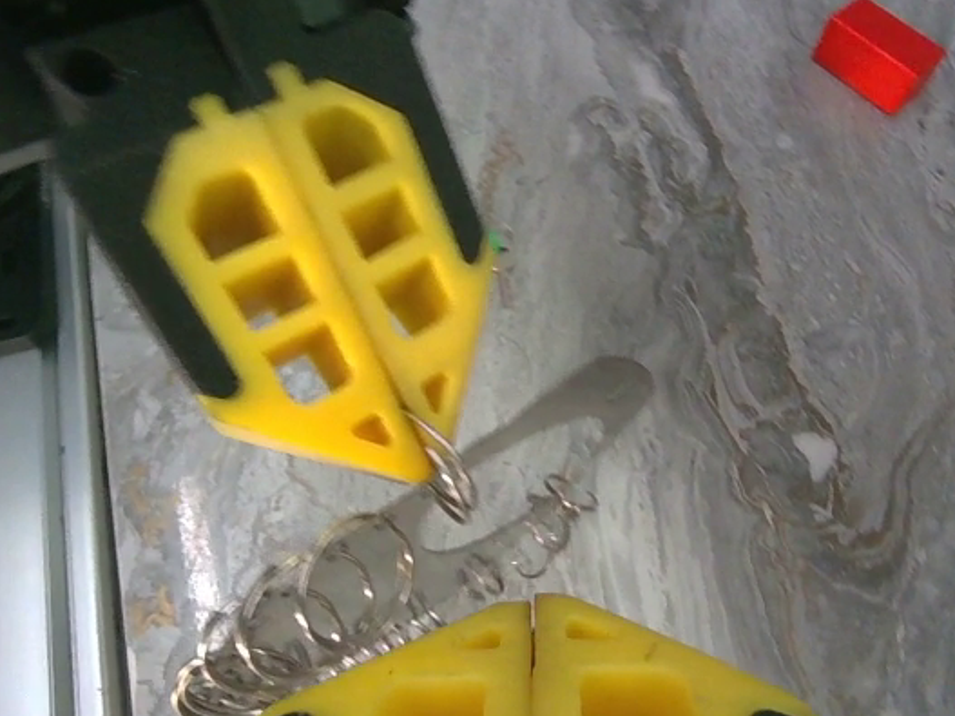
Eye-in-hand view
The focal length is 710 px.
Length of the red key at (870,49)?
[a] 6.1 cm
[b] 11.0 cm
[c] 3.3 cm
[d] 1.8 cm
a
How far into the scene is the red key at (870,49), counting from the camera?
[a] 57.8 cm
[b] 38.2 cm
b
